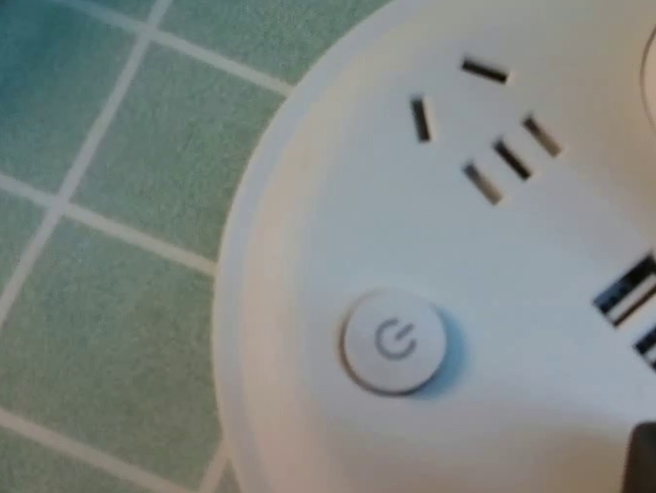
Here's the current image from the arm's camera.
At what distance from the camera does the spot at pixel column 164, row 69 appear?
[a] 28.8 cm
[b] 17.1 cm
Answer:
[b]
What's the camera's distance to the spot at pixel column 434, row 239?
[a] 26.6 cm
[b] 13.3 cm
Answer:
[b]
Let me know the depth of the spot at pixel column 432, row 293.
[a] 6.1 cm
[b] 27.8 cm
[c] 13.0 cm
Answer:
[c]
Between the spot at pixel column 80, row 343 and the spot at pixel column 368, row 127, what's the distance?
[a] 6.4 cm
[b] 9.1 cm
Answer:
[a]
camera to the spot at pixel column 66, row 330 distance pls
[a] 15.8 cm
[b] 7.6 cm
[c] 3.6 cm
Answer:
[a]
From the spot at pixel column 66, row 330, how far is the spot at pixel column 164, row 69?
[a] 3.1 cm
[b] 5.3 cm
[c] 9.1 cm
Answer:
[b]
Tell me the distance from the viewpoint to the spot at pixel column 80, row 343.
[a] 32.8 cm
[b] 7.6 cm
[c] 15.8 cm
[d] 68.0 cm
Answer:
[c]
